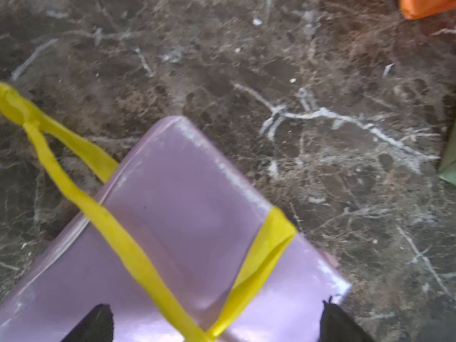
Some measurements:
fingertip approach distance the yellow ribbon at x=129, y=247	0.023 m.
the yellow ribbon at x=129, y=247 lateral offset from the fingertips	Left by 0.037 m.
Cam view up-or-down from the gripper's centerline for the yellow ribbon at x=129, y=247	Up.
